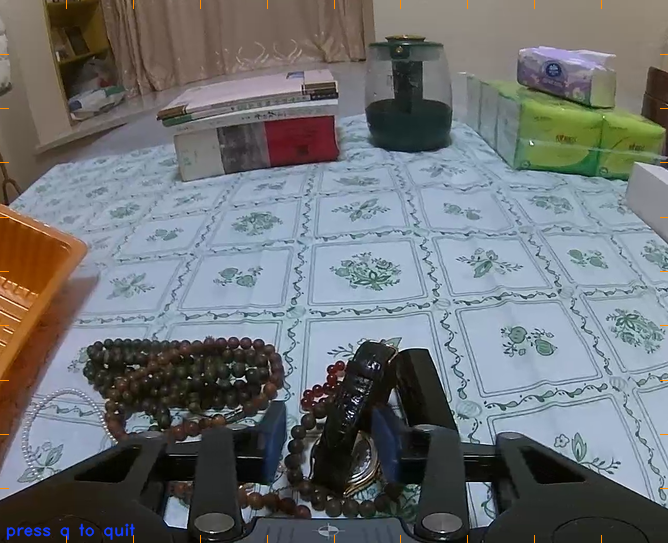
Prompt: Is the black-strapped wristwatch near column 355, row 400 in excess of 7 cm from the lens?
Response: Yep

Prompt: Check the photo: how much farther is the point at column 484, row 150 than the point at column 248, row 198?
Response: 9.1 cm

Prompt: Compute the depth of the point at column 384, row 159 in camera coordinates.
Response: 46.0 cm

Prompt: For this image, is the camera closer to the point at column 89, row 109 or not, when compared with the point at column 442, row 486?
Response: Nope

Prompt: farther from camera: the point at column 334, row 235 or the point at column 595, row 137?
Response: The point at column 595, row 137

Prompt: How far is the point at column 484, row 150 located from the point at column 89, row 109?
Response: 176.0 cm

